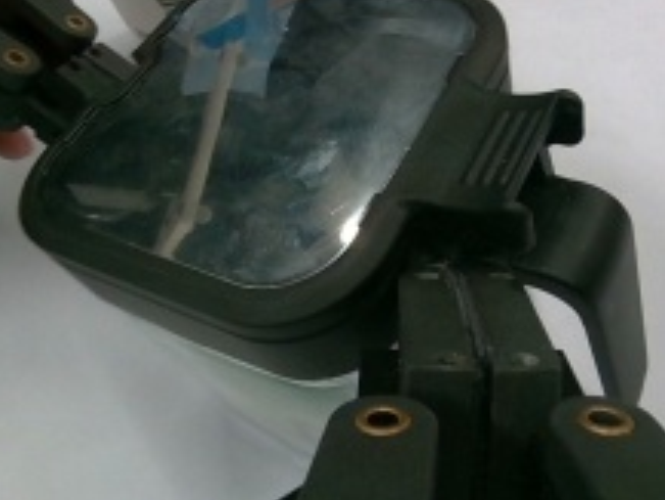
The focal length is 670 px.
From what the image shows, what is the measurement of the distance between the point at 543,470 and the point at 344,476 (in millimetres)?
25

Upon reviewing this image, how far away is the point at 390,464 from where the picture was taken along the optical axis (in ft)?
0.204

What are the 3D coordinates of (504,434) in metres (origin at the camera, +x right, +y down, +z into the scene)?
(0.019, 0.021, 0.073)

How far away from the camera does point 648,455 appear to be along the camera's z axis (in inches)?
2.40

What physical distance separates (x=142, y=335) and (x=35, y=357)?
36 mm

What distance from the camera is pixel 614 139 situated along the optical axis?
0.198 metres

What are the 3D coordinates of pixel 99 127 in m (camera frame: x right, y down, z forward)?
(-0.045, -0.024, 0.136)

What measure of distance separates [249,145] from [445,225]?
0.033 meters

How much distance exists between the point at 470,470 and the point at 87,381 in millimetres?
156

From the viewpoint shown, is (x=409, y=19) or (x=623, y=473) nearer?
(x=623, y=473)

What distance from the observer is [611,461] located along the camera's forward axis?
6.1 centimetres

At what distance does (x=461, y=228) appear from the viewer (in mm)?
89

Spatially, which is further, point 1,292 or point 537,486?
point 1,292

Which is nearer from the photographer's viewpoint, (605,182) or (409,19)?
(409,19)

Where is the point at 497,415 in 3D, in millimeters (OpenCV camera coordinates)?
(19, 19, 73)

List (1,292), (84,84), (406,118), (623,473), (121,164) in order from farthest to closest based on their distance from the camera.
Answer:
(1,292) → (84,84) → (121,164) → (406,118) → (623,473)

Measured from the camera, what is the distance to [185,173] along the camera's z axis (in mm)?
124

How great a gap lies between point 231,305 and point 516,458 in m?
0.050

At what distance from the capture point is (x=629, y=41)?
8.65 inches

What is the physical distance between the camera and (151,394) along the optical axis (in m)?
0.193

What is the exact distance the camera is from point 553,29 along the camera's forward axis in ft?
0.770

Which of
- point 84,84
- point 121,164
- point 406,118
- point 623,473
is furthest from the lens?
point 84,84

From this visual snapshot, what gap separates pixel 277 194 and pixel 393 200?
0.018 metres
